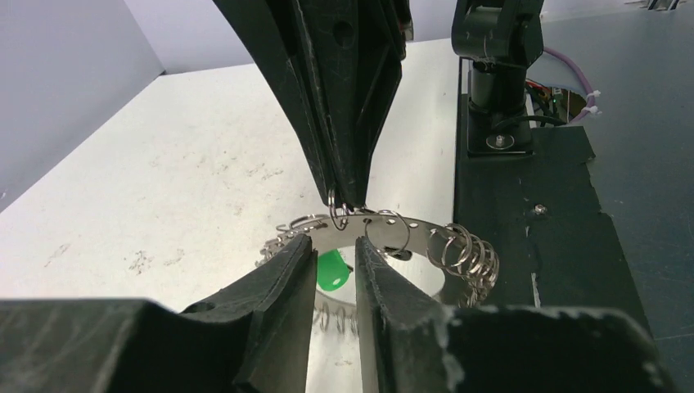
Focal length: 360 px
I want to know how far the surface at 507,67 is from the camera. (Unit: inches)
15.5 inches
Tell me if the surface at 75,117 is nearer to the camera than 60 inches.
yes
how far the surface at 373,309 from the surface at 507,67
(Unit: inches)
15.9 inches
Along the viewing direction, how far away is the surface at 22,37? (Unit: inches)
24.4 inches
